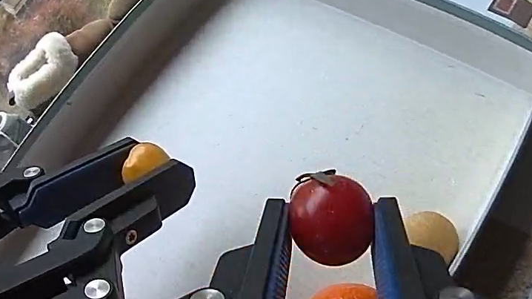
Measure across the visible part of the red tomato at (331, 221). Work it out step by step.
Physical span ≈ 2.5 cm
Edge pixels: (328, 171), (334, 265)
Span in the image = sqrt((334 - 328)^2 + (265 - 171)^2) = 94 px
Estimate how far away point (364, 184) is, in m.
0.197
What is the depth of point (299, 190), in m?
0.118
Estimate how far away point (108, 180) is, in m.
0.157
